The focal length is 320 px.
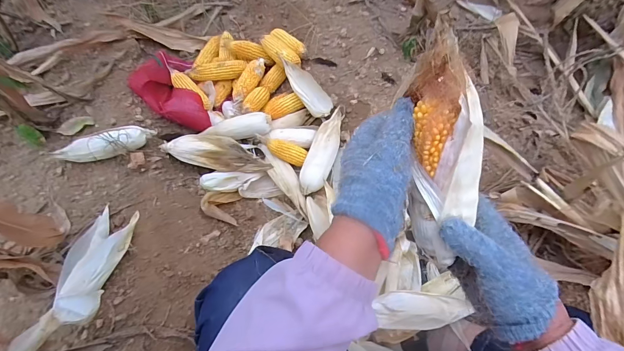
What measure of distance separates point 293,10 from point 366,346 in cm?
104.1

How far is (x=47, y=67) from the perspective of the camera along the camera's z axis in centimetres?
93.1

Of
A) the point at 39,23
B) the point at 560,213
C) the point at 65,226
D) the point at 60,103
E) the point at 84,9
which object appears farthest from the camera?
the point at 84,9

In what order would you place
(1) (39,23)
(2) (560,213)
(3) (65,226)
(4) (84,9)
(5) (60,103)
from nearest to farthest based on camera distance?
(2) (560,213) → (3) (65,226) → (5) (60,103) → (1) (39,23) → (4) (84,9)

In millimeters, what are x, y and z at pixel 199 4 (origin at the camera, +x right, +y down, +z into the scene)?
(-453, -689, 1280)

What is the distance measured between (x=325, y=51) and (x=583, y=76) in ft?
2.624

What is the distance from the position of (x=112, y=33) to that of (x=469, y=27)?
1.242 m

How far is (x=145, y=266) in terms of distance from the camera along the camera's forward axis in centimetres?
68.7

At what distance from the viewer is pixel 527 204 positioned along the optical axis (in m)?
0.667

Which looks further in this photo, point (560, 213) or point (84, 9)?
point (84, 9)

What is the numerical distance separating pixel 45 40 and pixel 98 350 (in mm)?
1078

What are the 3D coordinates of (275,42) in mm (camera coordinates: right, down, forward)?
(-115, -416, 993)

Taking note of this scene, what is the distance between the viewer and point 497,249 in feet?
0.924

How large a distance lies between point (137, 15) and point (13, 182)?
0.662 metres

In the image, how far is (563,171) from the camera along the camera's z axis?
0.783 m

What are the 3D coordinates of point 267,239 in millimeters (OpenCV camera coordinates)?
(-116, 166, 827)

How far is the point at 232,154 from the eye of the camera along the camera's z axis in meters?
0.810

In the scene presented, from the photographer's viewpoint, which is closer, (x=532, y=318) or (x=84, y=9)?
(x=532, y=318)

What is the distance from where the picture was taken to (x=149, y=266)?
687 mm

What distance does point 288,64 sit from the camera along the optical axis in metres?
0.933

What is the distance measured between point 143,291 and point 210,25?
39.22 inches

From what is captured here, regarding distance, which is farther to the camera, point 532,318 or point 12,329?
point 12,329

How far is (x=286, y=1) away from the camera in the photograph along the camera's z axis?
113.0 cm
